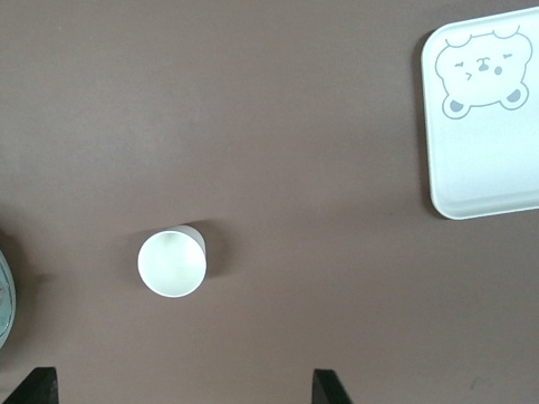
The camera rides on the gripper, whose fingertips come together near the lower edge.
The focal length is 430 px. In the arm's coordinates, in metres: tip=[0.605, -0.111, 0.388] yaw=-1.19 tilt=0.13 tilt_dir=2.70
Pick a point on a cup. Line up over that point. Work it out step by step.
Cup: pixel (172, 257)
Where the gripper would land: (233, 223)
Gap right in the picture ≈ -0.063 m
Gap up in the picture ≈ -0.023 m
Picture right, in the arm's axes = (cos(yaw), sin(yaw)) = (cos(-1.19), sin(-1.19)) = (0.372, -0.928)
Picture up, in the arm's axes = (-sin(yaw), cos(yaw)) = (0.928, 0.372)
Move = gap right * picture right + gap up * picture up = -0.063 * (0.372, -0.928) + (-0.023) * (0.928, 0.372) = (-0.045, 0.050) m
New position = tip + move = (0.605, -0.111) + (-0.045, 0.050) = (0.560, -0.061) m
Length of the move = sqrt((-0.045)^2 + 0.050^2) = 0.067 m
Lined up before the move (within 0.02 m)? 0.067 >= 0.02, so no
